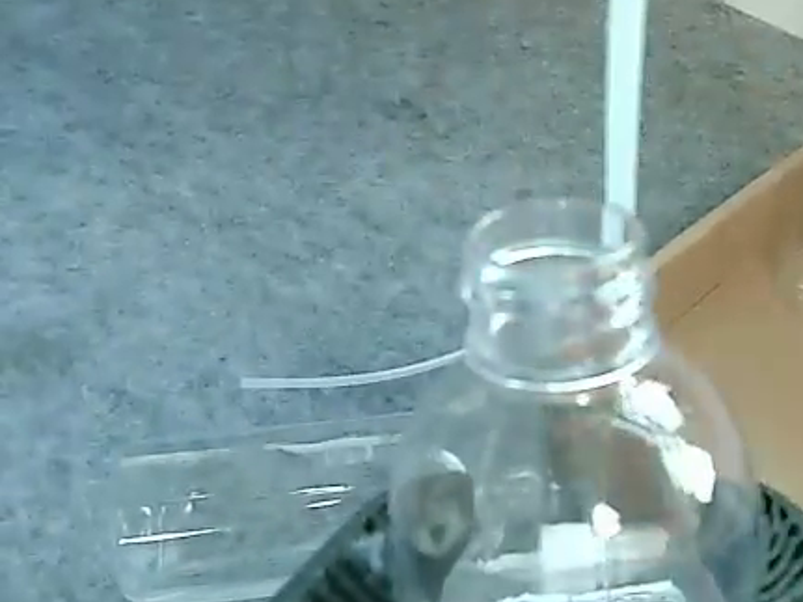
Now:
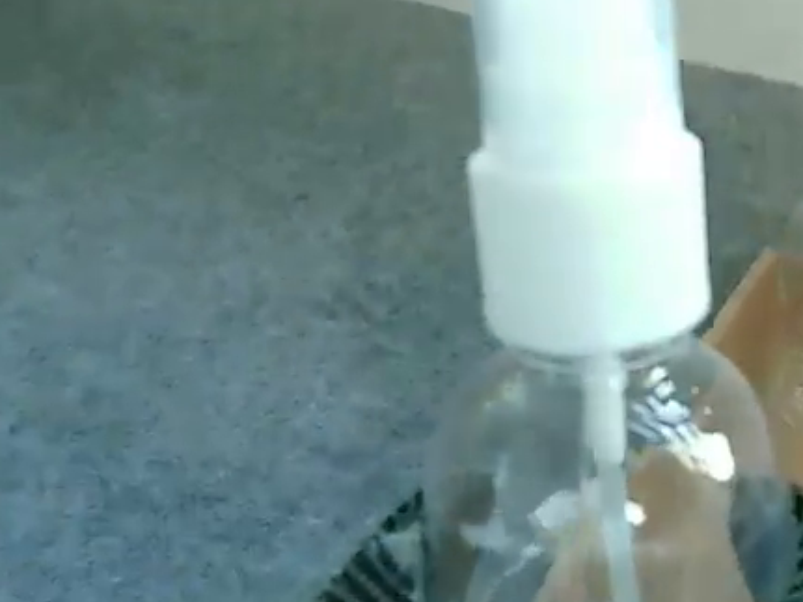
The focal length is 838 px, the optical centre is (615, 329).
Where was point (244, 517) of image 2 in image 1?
[278, 246]
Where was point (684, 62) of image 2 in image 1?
[753, 19]
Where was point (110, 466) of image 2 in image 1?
[156, 176]
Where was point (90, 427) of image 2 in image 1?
[143, 141]
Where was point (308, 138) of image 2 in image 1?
out of view
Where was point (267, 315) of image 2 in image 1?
[332, 101]
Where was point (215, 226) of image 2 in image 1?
[297, 21]
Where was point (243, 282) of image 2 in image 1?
[314, 70]
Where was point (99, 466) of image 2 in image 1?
[145, 173]
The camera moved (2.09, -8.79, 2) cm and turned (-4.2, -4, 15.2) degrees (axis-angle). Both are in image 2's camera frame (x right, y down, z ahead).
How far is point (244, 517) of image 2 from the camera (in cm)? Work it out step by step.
In image 1: (278, 246)
Lens distortion: small
Without the rotation = (278, 246) rotated by (4.2, 4, -15.2) degrees = (324, 269)
Parallax in y = 269 − 517 = -248 px
Pixels from centre = 269 − 329 = -60 px
Depth = (focal length × move down − pixels from centre × move ahead) ÷ parallax = (838 × (-8.79) − (-60) × 2) ÷ (-248) = (-7366.02 − (-120)) ÷ (-248) = -7246.02 ÷ (-248) = 29.2 cm
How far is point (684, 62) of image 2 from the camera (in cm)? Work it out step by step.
In image 1: (753, 19)
Lens distortion: small
Without the rotation = (753, 19) rotated by (4.2, 4, -15.2) degrees = (720, -91)
Parallax in y = -91 − 62 = -153 px
Pixels from centre = -91 − 329 = -420 px
Depth = (focal length × move down − pixels from centre × move ahead) ÷ parallax = (838 × (-8.79) − (-420) × 2) ÷ (-153) = (-7366.02 − (-840)) ÷ (-153) = -6526.02 ÷ (-153) = 42.7 cm
